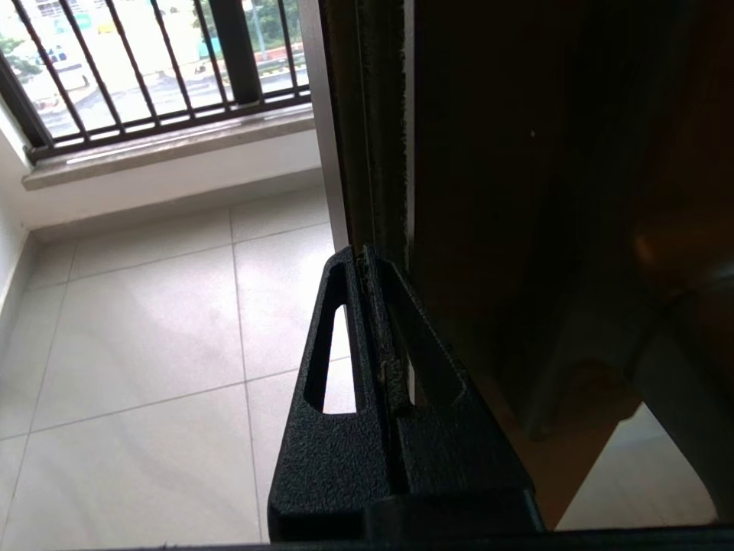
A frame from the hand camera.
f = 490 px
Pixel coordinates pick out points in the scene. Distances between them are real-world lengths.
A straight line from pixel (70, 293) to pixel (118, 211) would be 37 cm long.
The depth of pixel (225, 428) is 124 cm.
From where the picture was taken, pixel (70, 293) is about 161 cm away.
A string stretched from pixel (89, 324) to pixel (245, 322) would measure 53 cm.
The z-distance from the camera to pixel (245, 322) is 146 cm.
